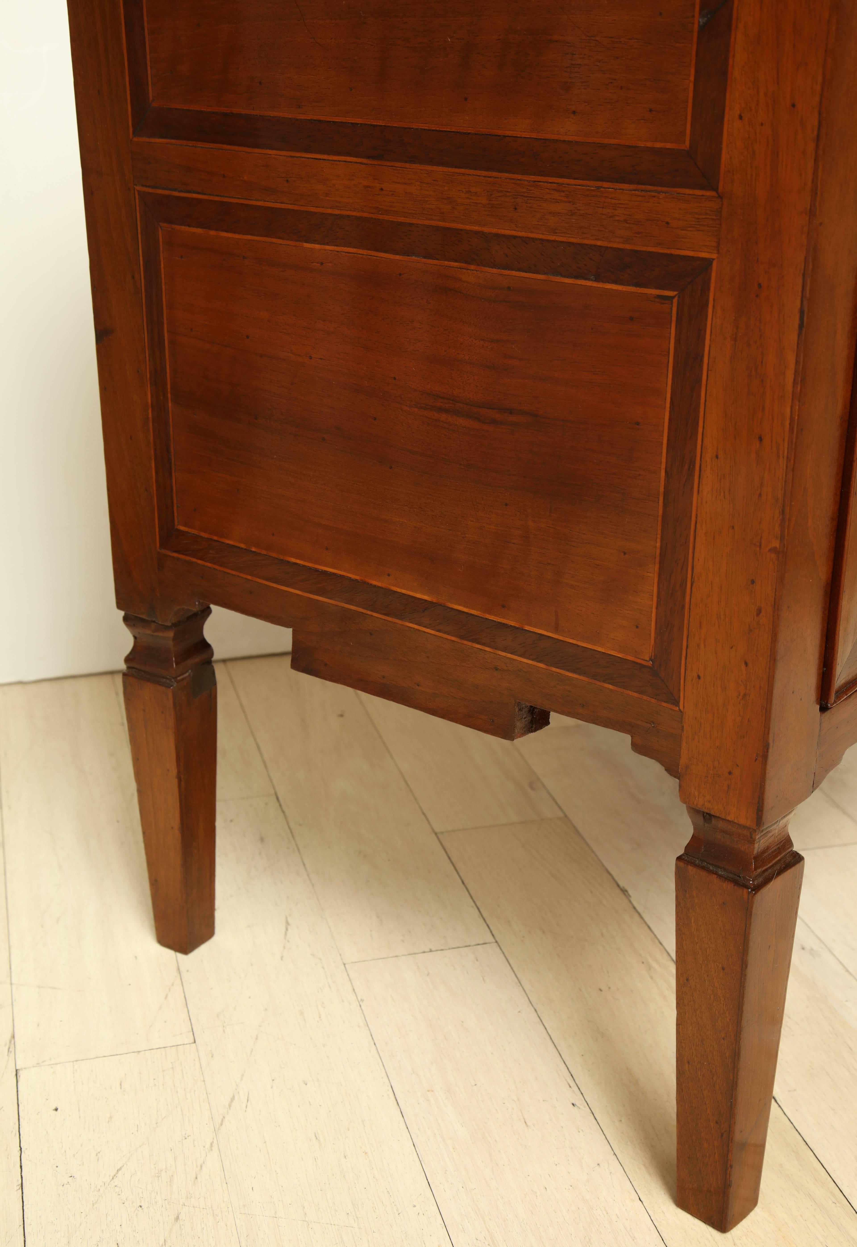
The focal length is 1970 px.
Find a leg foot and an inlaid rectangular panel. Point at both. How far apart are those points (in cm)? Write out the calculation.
Leg foot: pixel (729, 1005), depth ≈ 109.0 cm
Inlaid rectangular panel: pixel (424, 427), depth ≈ 111.0 cm
Gap in the image plane ≈ 36.3 cm
Depth gap = 111.0 − 109.0 = 2.0 cm
Distance = √(gap in the image plane² + depth gap²) = √(36.3² + 2.0²) = 36.4 cm
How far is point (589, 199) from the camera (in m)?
1.005
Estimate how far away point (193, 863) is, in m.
1.394
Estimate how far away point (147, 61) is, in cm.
117.9
